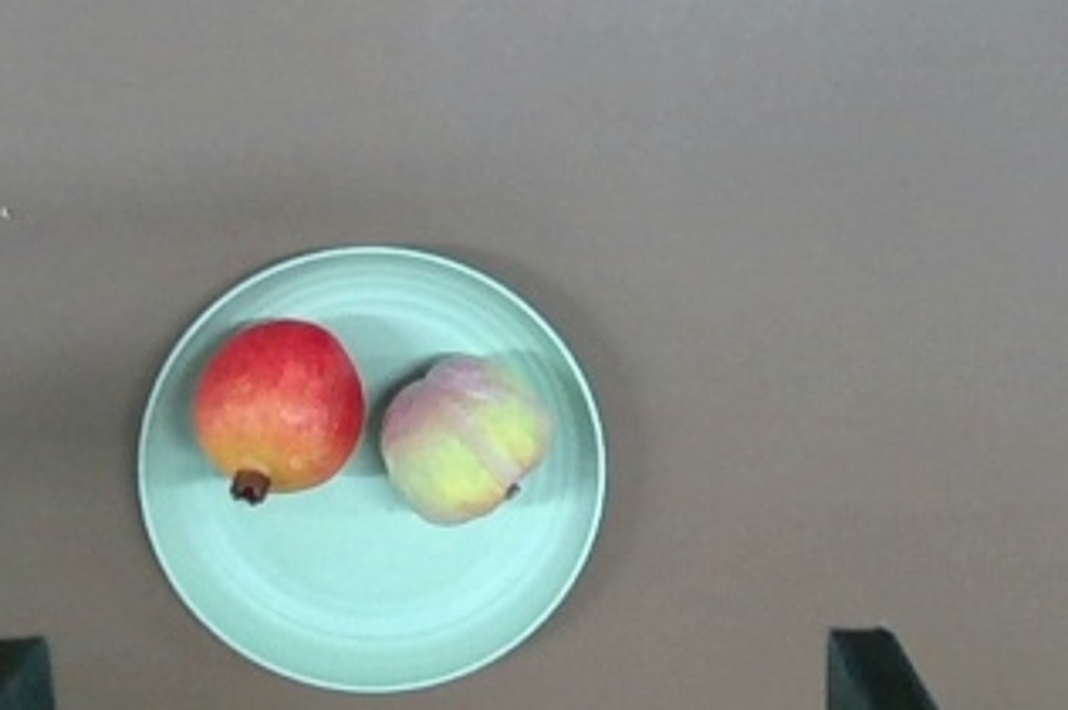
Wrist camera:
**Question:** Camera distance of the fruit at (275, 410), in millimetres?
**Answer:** Approximately 575 millimetres.

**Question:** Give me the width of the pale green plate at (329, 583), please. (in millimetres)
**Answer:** Something like 224 millimetres.

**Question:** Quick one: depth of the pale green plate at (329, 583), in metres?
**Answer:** Depth: 0.652 metres.

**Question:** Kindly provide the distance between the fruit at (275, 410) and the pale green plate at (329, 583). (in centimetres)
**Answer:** 12.7 centimetres or so.

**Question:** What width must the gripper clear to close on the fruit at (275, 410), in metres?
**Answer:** Just about 0.074 metres.

